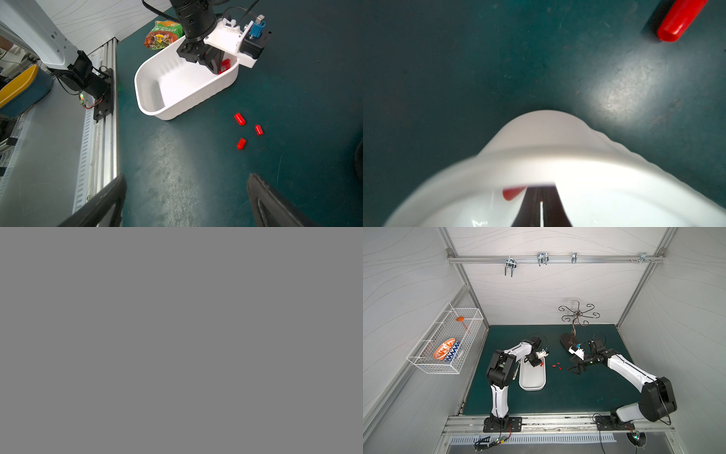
Is the white storage box at (186,106) still farther away than 0.47 metres along the line the tool tip is pointing? Reply YES or NO.

NO

Guess how far the snack packet at (162,35) is from the lens. (in m) Roughly is fine. Use a full sentence.

In camera coordinates, the snack packet at (162,35) has a depth of 0.41 metres.

From the wrist camera's point of view, how high or low is the snack packet at (162,35) relative to the gripper's aim in m? Roughly is fine. Use a full sentence.

The up/down move of the end effector in its own frame that lines it up with the snack packet at (162,35) is 0.11 metres up.

How far left or right of the fingertips is the snack packet at (162,35) in m? Roughly is fine. Use a full sentence.

Measured left/right from the fingertips, the snack packet at (162,35) sits 0.07 metres to the left.

am I lined up on the white storage box at (186,106) to within 0.05 metres
Reply YES or NO.

YES

